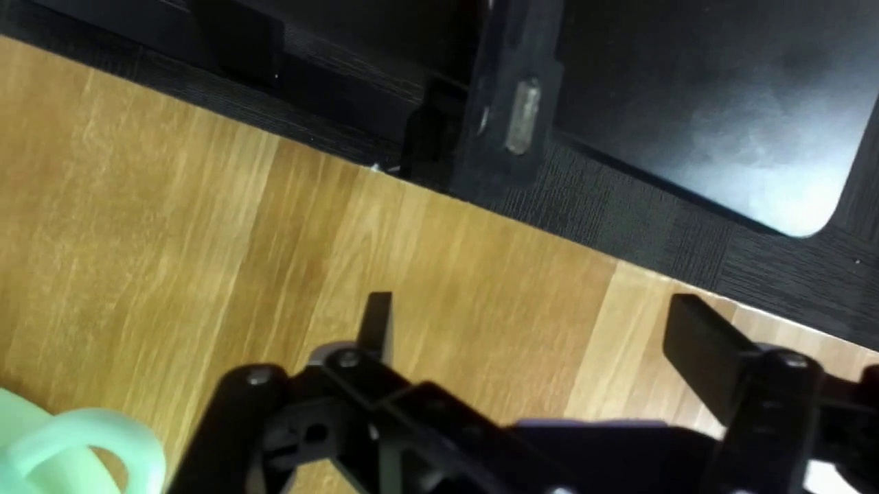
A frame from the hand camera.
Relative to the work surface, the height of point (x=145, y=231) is 0.000 m.
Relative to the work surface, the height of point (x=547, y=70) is 0.051 m.
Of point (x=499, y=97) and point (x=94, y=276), point (x=499, y=97) is higher.
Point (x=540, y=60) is 0.051 m above the work surface.
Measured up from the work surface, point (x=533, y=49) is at 0.051 m.
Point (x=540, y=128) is 0.050 m above the work surface.
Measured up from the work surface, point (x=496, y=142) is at 0.047 m.
